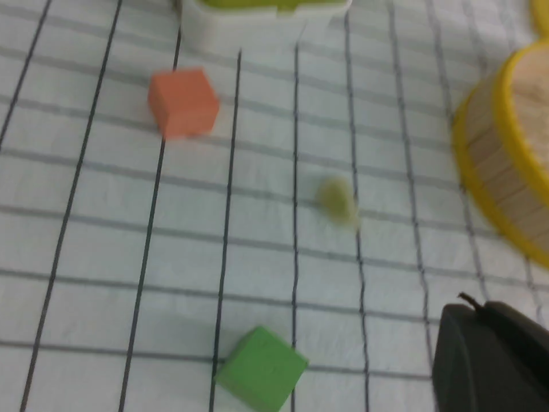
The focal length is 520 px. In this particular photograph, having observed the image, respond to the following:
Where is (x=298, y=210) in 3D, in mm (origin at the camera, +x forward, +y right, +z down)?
(352, 16, 3)

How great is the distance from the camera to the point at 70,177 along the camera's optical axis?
311 millimetres

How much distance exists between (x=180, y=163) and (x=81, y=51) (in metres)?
0.102

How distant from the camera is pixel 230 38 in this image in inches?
15.11

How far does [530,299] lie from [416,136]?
0.496 feet

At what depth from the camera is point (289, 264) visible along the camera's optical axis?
0.334 metres

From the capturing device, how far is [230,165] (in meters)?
0.349

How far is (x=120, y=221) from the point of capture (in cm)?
31.0

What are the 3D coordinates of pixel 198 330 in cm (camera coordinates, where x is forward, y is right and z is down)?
(30.0, -4.4, 7.3)

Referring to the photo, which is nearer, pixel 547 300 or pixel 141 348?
pixel 141 348

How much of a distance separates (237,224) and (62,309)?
0.114 m

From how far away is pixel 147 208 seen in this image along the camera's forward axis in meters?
0.319

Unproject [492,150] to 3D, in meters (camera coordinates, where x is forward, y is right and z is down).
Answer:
(0.386, 0.162, -0.041)

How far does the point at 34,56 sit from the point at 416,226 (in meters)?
0.285

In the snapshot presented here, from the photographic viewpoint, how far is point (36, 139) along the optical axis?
31.4cm

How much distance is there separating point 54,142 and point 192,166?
0.277ft

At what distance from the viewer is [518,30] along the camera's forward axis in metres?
0.516

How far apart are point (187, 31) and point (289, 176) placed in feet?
0.423

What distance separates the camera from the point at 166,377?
285 mm

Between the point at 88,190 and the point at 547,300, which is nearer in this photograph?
the point at 88,190
